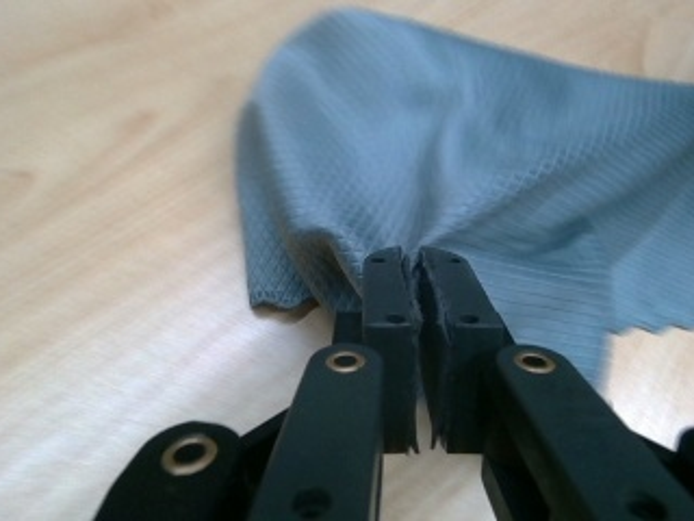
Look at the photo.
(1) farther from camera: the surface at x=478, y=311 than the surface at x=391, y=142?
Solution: No.
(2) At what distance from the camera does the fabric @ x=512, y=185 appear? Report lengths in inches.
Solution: 6.1
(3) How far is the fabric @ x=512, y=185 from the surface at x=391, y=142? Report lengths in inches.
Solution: 1.8
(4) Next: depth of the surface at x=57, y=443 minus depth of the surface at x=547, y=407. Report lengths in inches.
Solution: 2.8
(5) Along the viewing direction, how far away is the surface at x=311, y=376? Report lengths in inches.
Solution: 2.7
